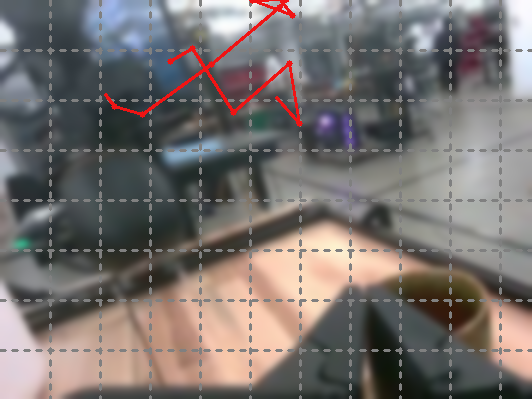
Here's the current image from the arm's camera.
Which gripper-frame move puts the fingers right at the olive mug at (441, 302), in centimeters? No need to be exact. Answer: Right 9 cm; down 12 cm; forward 21 cm.
